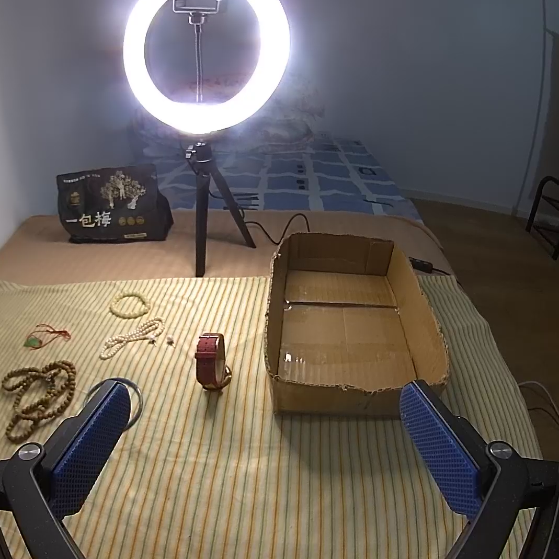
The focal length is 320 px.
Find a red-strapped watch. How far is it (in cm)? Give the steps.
Location: (212, 360)
Edge pixels: (210, 332), (214, 390)
Size in the image = sqrt((214 - 210)**2 + (390 - 332)**2) = 58 px
Real size ~ 5.5 cm
Distance from the camera = focal length * real size / size in the image = 320 * 5.5 / 58 = 30.3 cm
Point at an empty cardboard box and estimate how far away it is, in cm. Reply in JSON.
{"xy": [351, 329], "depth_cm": 37.4}
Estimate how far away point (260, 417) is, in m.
0.291
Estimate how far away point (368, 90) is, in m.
1.338
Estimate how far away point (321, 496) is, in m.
0.224
